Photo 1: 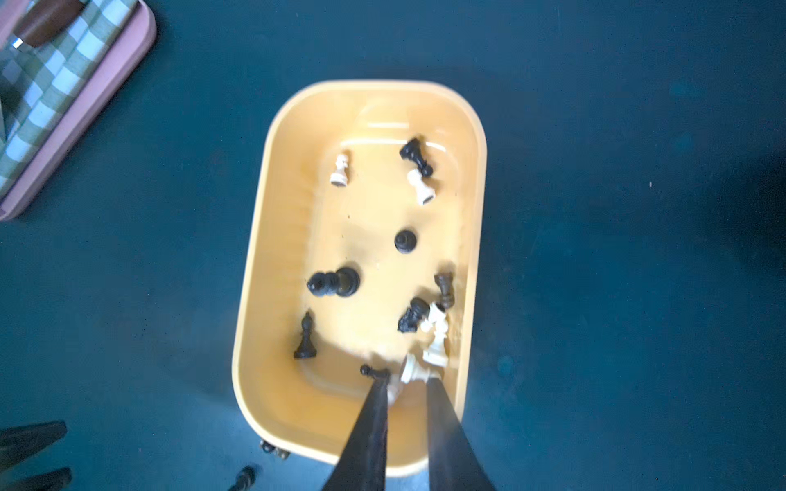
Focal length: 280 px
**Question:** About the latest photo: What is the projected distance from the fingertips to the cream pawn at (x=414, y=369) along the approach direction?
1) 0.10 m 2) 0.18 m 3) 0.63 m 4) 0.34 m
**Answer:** 1)

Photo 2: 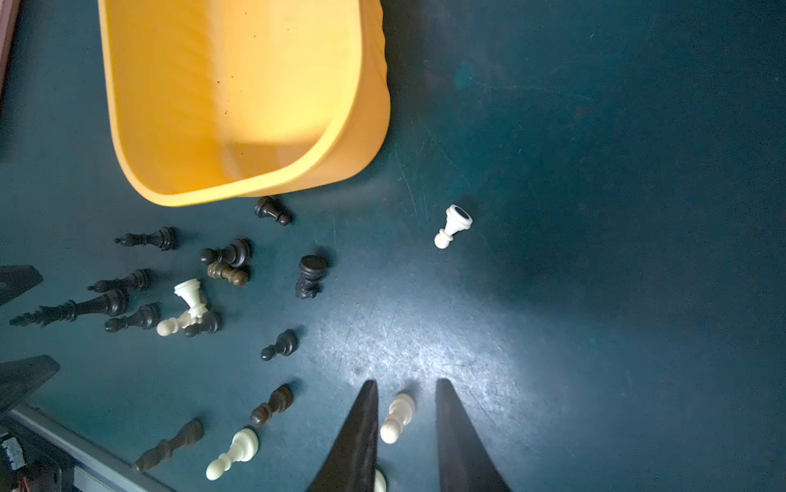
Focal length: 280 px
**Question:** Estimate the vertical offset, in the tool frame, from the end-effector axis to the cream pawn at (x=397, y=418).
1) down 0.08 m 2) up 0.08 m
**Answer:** 1)

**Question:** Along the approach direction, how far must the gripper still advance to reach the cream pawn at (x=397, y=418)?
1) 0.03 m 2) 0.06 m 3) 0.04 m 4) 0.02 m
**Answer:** 3)

